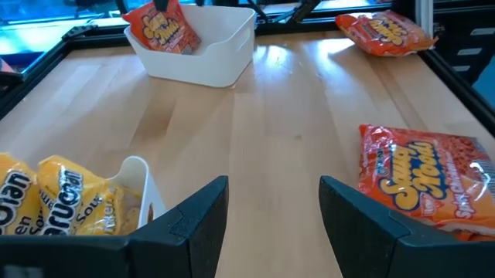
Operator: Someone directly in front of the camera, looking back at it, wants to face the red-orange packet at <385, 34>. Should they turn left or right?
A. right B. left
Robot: B
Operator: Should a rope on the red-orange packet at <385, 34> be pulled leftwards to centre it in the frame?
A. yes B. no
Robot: A
